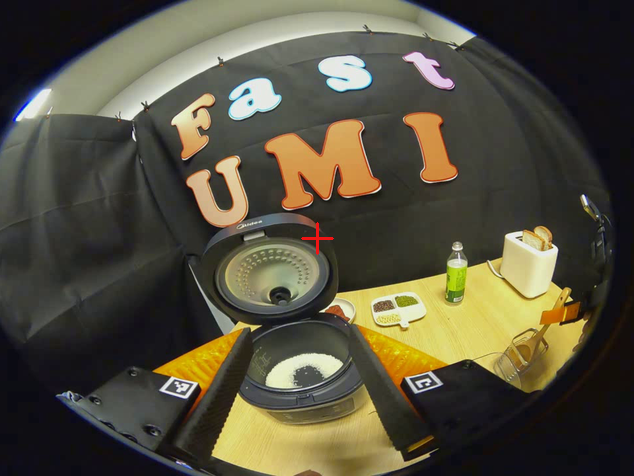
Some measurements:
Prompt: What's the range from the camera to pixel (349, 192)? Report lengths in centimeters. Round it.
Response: It's about 70 centimetres away.

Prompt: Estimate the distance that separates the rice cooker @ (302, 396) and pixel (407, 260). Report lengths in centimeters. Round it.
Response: They're about 65 centimetres apart.

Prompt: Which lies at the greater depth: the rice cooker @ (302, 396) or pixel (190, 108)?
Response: Farther: pixel (190, 108)

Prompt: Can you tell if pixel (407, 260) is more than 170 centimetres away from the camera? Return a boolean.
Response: False

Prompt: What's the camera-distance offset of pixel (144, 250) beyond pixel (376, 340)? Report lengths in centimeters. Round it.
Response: Depth difference is 59 centimetres.

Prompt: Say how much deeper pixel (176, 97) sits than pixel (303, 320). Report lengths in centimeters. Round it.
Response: 26 centimetres farther.

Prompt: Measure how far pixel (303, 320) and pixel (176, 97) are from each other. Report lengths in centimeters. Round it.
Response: Just about 126 centimetres.

